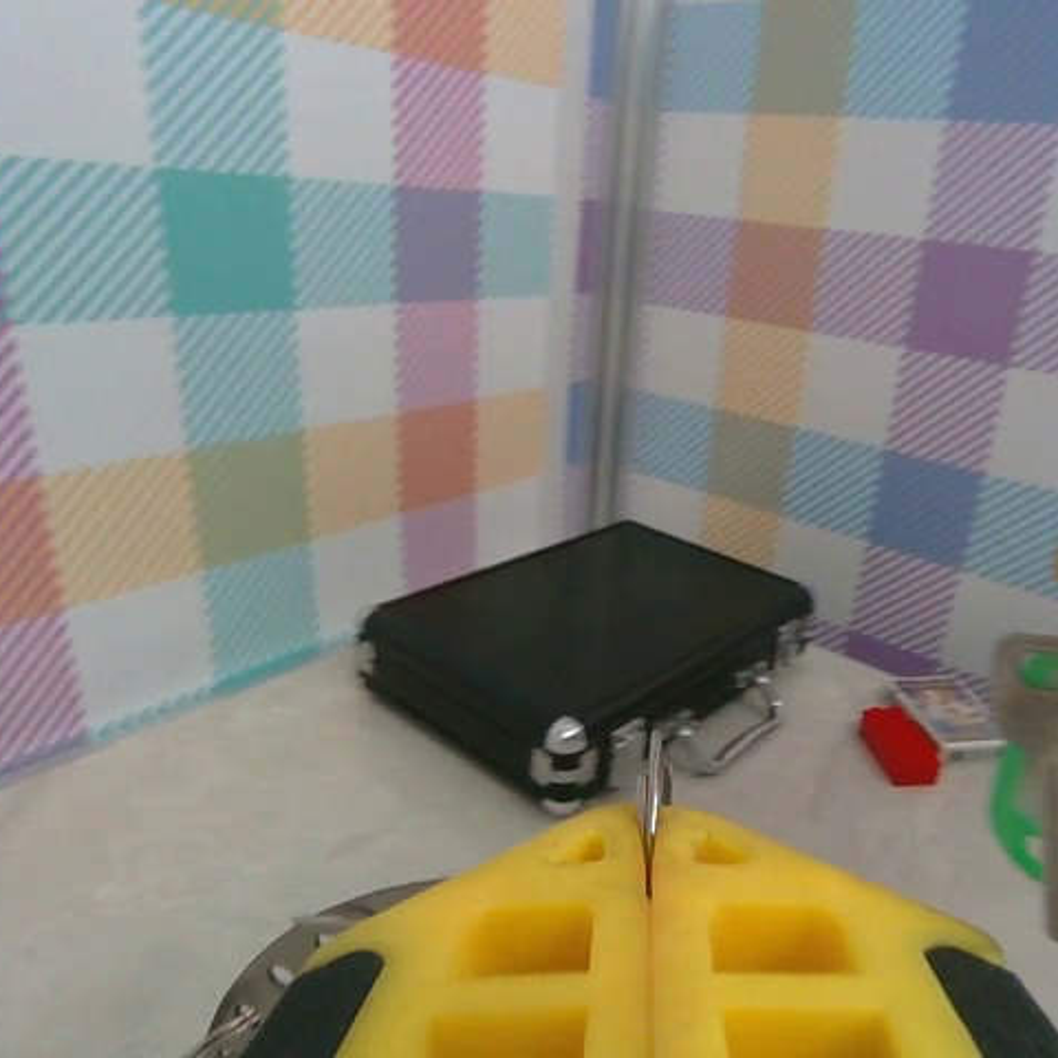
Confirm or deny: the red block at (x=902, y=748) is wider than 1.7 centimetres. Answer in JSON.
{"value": true}
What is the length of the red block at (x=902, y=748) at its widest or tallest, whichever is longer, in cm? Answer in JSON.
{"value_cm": 6.6}
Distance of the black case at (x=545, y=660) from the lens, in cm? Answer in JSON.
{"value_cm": 55.3}
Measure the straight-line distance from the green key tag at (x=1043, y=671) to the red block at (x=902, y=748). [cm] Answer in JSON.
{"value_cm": 47.5}
